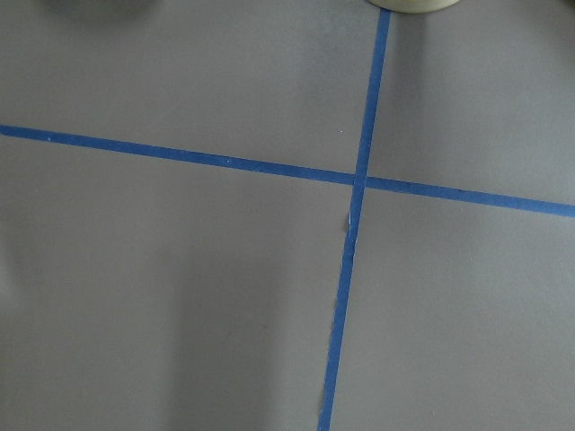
Can you tell how far the spot at (373, 200) is from the camera? Give it in centimeters.

36.5 centimetres.

Depth reading at the spot at (437, 62)? Give it in centimeters.

37.0 centimetres.

Could you work out the distance between the spot at (549, 410) and the spot at (221, 41)? Give it in centimeters.

43.0 centimetres.

Using depth, how far is the spot at (437, 62) from the spot at (508, 412)? Give it in centimeters.

30.8 centimetres.

Can you measure the spot at (232, 356) to the spot at (556, 306)? Give it in centimeters.

28.1 centimetres.

Compute the depth of the spot at (556, 306) in camera coordinates. Give it in centimeters.

35.2 centimetres.

Range to the spot at (221, 41)? Give it in centimeters.

38.2 centimetres.

